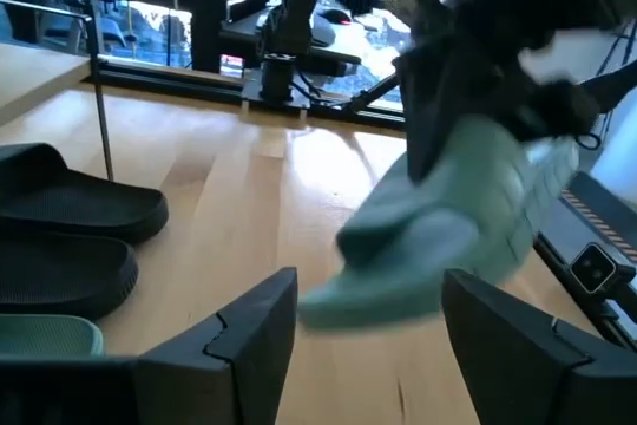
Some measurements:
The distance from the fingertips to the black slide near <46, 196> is 37.2 cm.
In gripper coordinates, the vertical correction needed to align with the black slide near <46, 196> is 4.8 cm down.
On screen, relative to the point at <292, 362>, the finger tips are higher.
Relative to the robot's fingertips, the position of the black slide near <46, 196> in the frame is higher.
